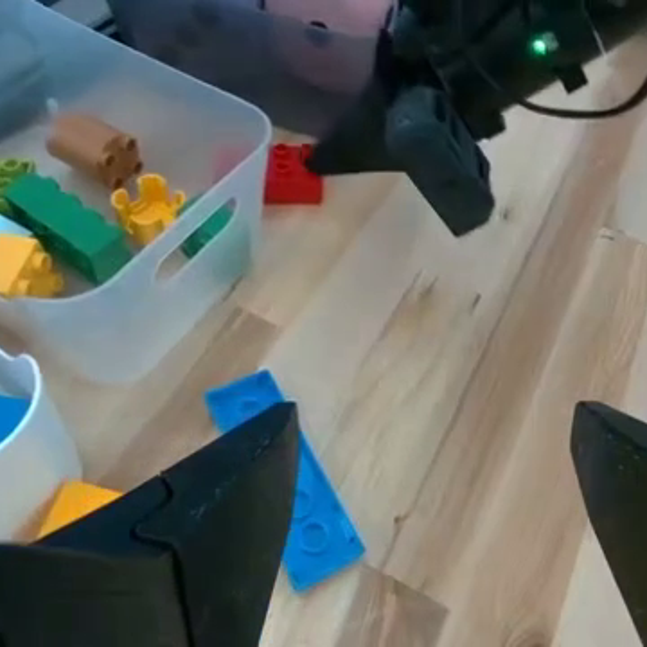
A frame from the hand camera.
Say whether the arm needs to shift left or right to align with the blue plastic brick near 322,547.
left
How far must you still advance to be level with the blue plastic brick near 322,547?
4.0 inches
